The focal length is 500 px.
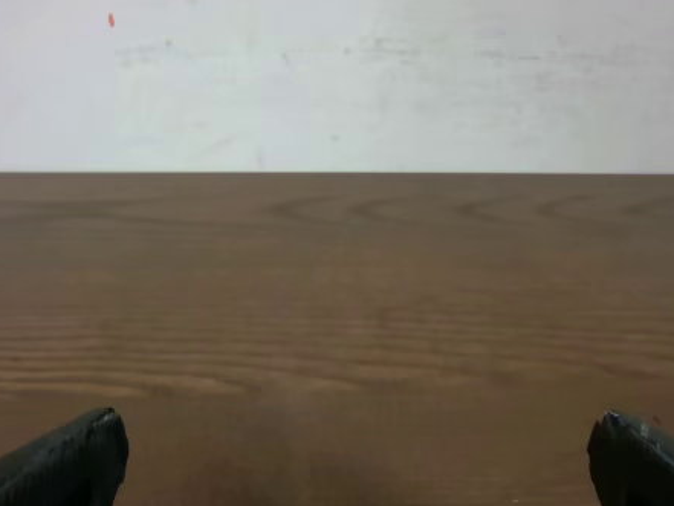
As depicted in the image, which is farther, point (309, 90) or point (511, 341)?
point (309, 90)

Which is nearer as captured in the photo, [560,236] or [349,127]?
[560,236]

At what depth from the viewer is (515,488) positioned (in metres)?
0.256

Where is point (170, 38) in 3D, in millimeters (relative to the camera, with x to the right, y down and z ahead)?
(-173, -223, 528)

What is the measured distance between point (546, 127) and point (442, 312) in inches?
13.17

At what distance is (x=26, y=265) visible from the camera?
17.12 inches

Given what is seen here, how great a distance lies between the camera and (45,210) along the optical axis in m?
0.523

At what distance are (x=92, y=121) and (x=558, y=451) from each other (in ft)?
1.845

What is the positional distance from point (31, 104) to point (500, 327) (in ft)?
1.776

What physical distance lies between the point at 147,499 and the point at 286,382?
10.2 cm

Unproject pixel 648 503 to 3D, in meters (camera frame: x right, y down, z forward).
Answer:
(0.052, 0.041, 0.078)

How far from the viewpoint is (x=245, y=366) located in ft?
1.092

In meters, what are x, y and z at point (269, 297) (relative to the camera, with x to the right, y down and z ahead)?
(-0.053, 0.035, 0.398)

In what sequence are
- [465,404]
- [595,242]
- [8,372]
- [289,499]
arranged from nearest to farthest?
[289,499] < [465,404] < [8,372] < [595,242]

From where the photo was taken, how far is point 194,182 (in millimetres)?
584

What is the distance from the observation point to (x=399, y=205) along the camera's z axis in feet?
1.775

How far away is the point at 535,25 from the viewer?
20.87 inches

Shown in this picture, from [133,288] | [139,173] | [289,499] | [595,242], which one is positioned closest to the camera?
[289,499]

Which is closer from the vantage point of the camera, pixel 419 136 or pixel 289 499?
pixel 289 499

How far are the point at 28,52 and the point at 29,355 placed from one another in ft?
1.160

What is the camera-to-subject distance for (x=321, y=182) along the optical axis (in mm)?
590

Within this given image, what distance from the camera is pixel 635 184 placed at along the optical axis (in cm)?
59.9
